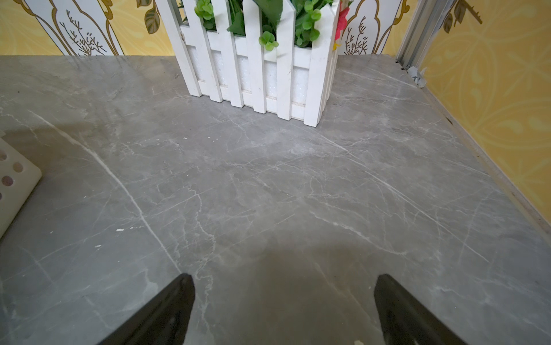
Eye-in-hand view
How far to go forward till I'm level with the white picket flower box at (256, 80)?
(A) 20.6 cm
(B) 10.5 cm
(A) 20.6 cm
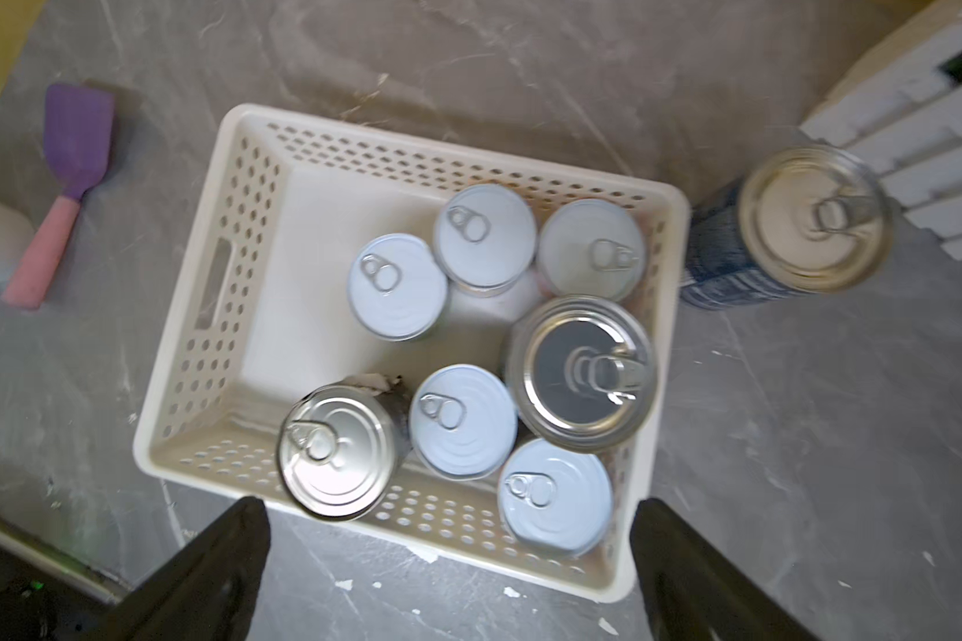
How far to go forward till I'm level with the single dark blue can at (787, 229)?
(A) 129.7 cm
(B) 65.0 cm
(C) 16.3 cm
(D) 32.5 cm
(C) 16.3 cm
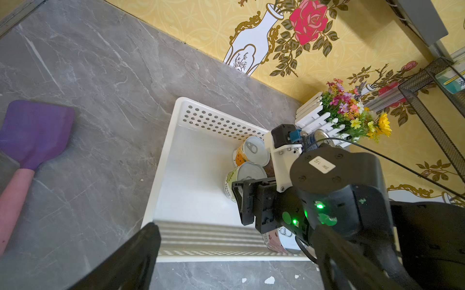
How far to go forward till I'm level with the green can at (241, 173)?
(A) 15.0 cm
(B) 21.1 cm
(B) 21.1 cm
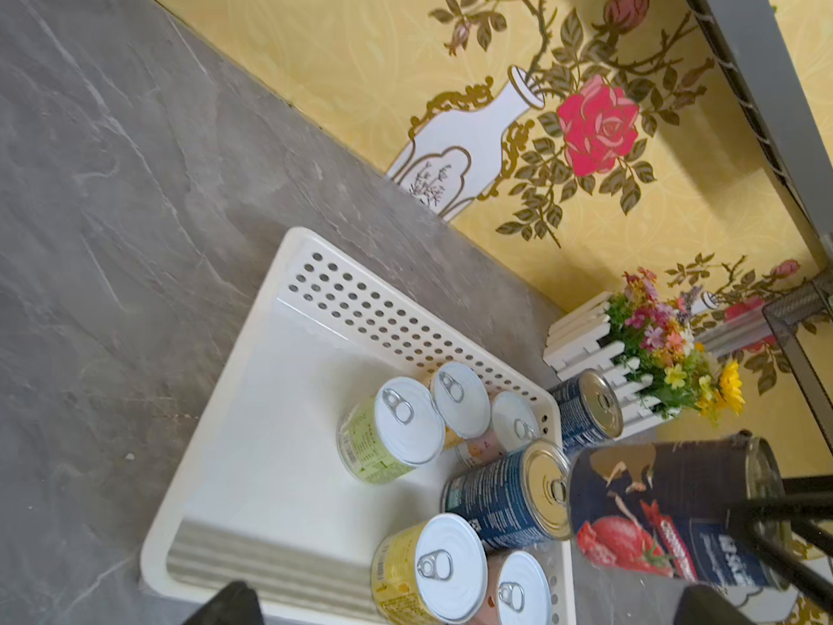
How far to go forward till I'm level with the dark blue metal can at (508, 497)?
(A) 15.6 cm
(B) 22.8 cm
(B) 22.8 cm
